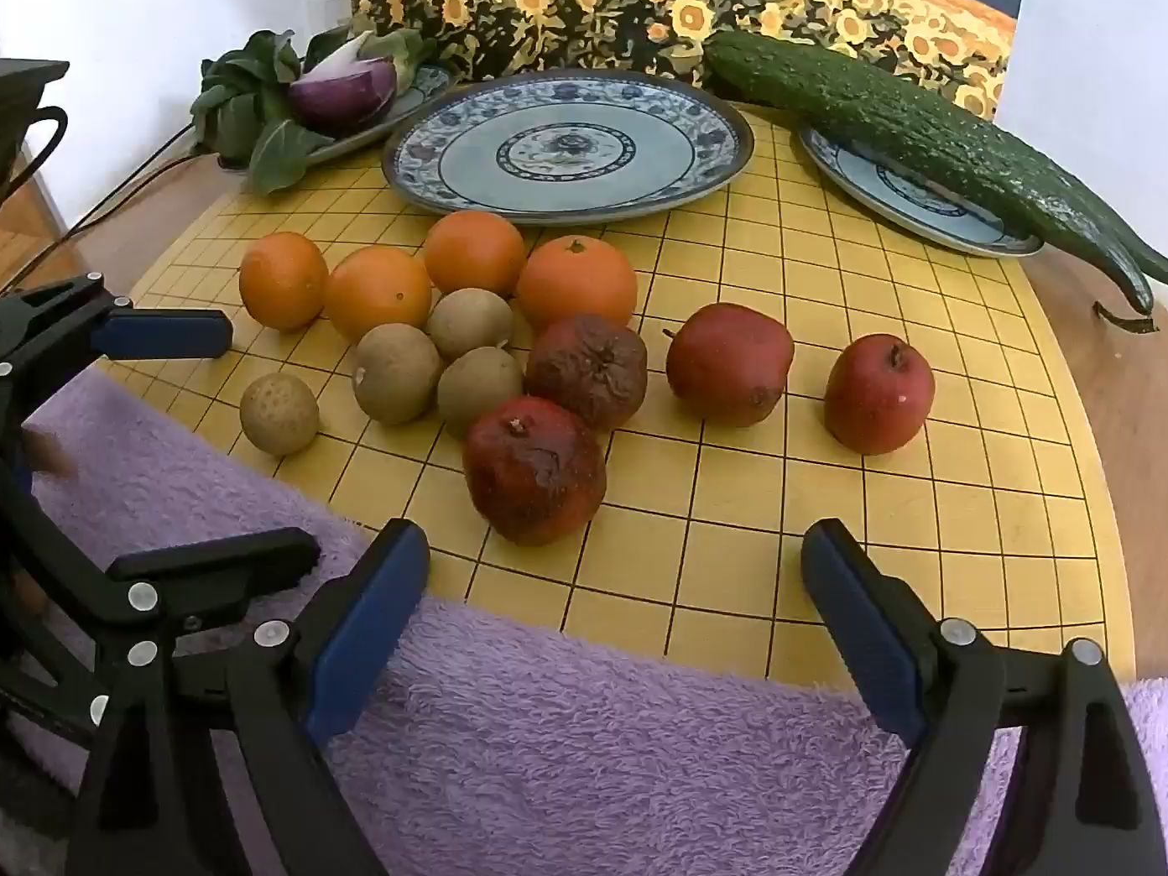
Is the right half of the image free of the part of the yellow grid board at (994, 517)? no
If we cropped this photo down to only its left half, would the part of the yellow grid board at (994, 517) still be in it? no
